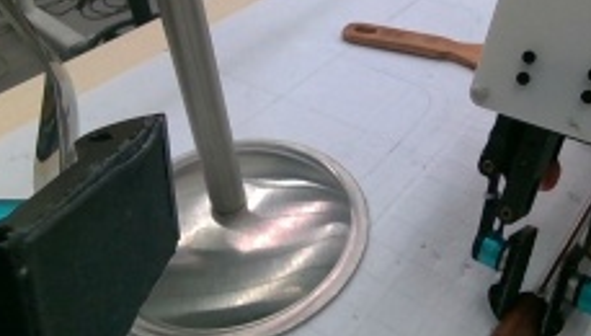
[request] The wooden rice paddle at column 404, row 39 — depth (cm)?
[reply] 44.1 centimetres
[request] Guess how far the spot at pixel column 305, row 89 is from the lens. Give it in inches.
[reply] 16.4 inches
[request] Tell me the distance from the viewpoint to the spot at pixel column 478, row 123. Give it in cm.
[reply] 36.7 centimetres
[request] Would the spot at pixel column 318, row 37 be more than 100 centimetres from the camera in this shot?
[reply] no
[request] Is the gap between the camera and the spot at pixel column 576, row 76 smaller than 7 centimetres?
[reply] no
